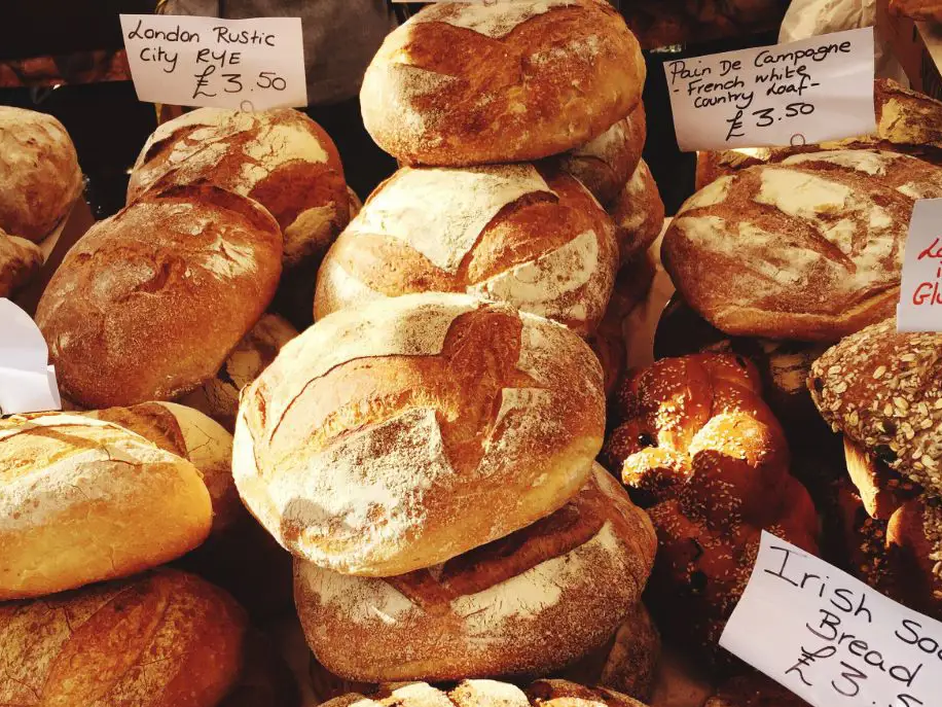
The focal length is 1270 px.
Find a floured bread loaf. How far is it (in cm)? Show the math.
Pixel: (415, 431)
Edge pixels: (237, 476), (600, 387)
Apparent size = sqrt((600 - 237)^2 + (476 - 387)^2) = 374 px
Physical size: about 21.9 cm
Depth = focal length * physical size / apparent size = 1270 * 21.9 / 374 = 74.4 cm
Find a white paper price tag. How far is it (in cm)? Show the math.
Pixel: (774, 94)
Edge pixels: (673, 107), (872, 78)
Apparent size = sqrt((872 - 673)^2 + (107 - 78)^2) = 201 px
Physical size: about 16.4 cm
Depth = focal length * physical size / apparent size = 1270 * 16.4 / 201 = 103.6 cm
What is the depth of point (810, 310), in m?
0.93
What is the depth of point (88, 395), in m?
0.94
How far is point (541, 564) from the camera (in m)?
0.77
